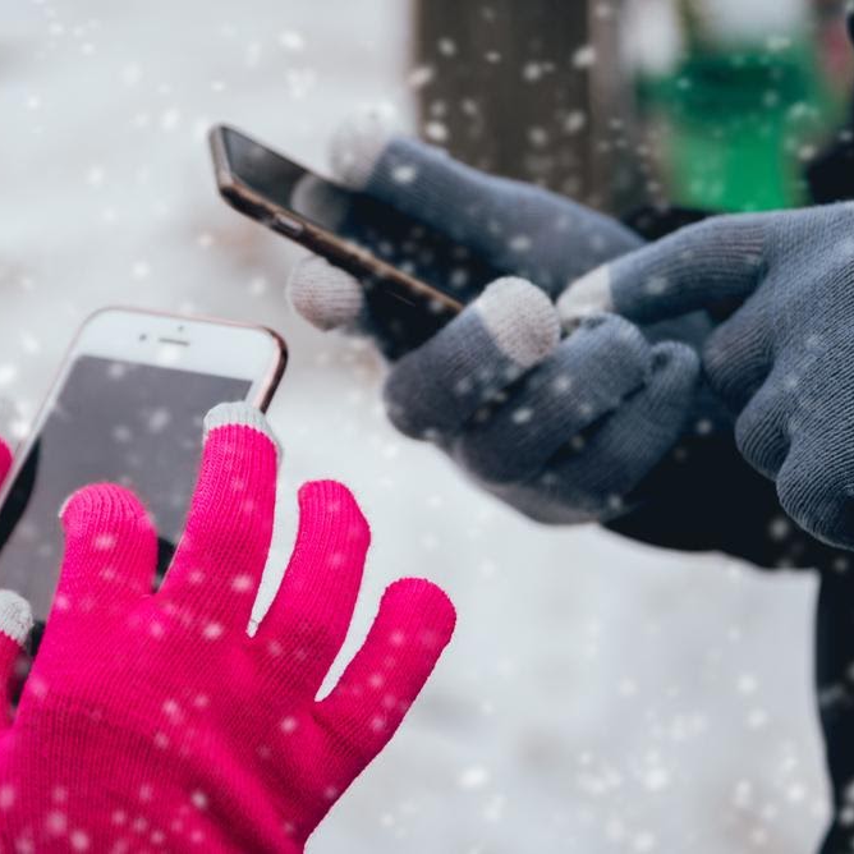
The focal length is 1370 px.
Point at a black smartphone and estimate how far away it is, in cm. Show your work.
Position in the image: (350, 237)
Endpoints: (210, 139), (458, 311)
Span in the image = √((458 − 210)² + (311 − 139)²) = 302 px
Actual span ≈ 8.1 cm
Depth = focal length × actual span / span in the image = 1370 × 8.1 / 302 = 36.7 cm
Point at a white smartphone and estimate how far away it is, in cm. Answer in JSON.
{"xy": [101, 439], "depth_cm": 37.0}
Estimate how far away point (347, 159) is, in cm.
37.8
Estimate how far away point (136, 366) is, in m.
0.381
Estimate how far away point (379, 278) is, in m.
0.347
